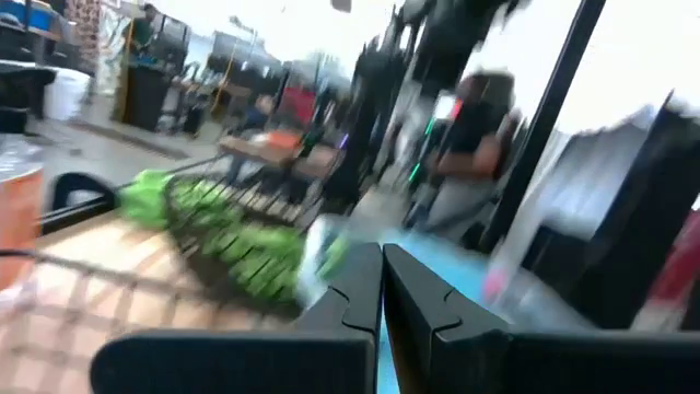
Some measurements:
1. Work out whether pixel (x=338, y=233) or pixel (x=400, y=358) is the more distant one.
pixel (x=338, y=233)
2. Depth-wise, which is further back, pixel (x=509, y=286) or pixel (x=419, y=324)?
pixel (x=509, y=286)
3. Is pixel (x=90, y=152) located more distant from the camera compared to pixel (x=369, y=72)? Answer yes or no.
yes
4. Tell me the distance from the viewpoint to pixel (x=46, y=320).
342 mm
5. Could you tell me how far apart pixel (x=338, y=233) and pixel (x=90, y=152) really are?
4245 mm
